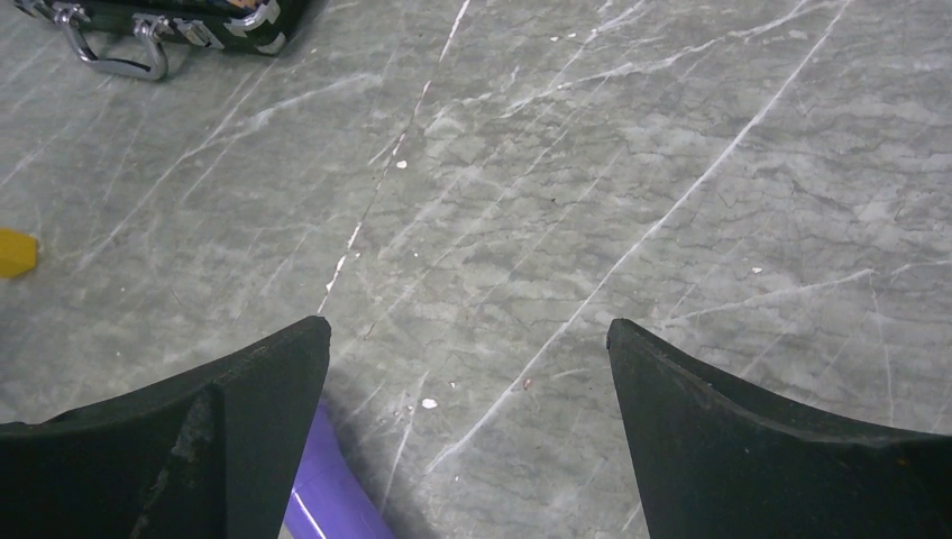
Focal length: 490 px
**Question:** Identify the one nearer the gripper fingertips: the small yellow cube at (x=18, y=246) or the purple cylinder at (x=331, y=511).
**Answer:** purple cylinder

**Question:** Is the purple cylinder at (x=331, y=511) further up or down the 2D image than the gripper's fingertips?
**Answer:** down

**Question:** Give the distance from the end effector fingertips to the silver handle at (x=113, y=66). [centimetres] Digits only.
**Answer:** 41.8

